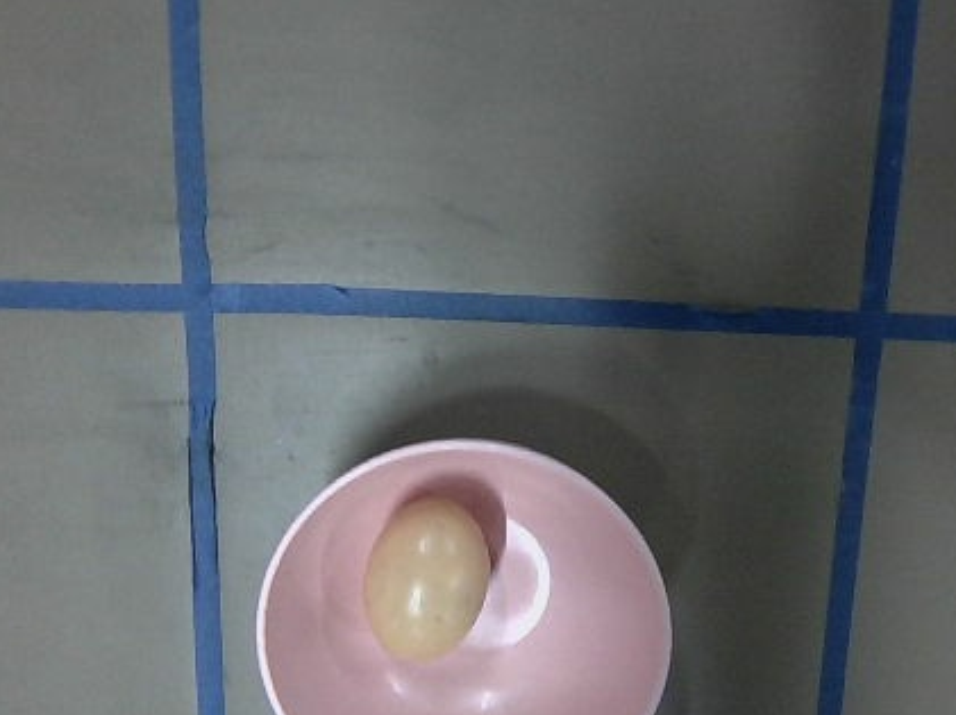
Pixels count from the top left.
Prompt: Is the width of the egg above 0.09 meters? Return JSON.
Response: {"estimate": false}

